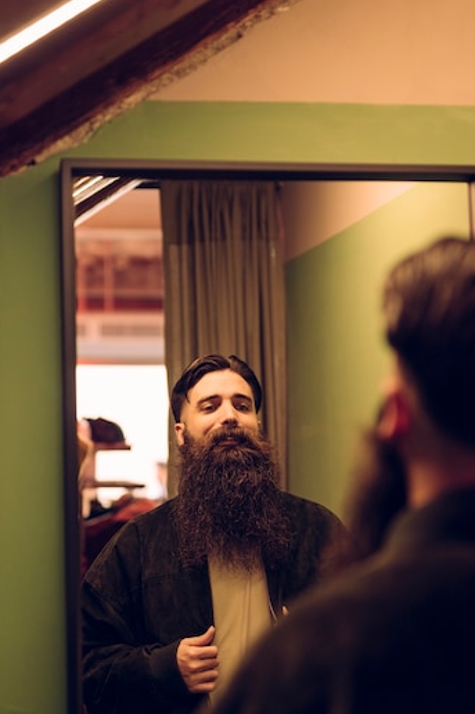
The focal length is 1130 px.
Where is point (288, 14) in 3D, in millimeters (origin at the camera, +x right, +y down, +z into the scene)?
(103, -688, 2267)

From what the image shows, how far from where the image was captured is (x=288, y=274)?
217cm

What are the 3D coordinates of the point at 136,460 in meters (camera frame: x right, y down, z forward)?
(-0.19, 0.19, 2.10)

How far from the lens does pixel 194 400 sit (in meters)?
2.13

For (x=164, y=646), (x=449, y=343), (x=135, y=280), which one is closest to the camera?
(x=449, y=343)

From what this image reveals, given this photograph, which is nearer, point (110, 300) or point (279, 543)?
point (279, 543)

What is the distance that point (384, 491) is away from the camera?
1.00m

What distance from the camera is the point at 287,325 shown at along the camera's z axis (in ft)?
7.09

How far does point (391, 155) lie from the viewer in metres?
2.28

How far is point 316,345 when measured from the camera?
7.20 ft

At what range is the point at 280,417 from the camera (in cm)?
217

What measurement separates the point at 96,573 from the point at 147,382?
0.37 meters

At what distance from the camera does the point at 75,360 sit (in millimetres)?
2081

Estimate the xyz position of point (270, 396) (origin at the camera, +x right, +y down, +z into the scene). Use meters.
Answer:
(0.06, 0.08, 2.16)

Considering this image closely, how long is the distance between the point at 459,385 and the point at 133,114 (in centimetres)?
146

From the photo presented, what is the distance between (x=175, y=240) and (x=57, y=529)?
59 cm

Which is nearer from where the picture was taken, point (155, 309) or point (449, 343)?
point (449, 343)

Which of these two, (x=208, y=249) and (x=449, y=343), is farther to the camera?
(x=208, y=249)

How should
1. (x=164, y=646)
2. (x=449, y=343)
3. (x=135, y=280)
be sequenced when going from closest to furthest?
(x=449, y=343) < (x=164, y=646) < (x=135, y=280)

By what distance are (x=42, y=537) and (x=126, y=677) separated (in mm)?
295

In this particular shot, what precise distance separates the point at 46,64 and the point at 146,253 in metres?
0.59

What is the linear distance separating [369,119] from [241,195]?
32cm

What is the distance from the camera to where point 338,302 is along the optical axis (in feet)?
7.34
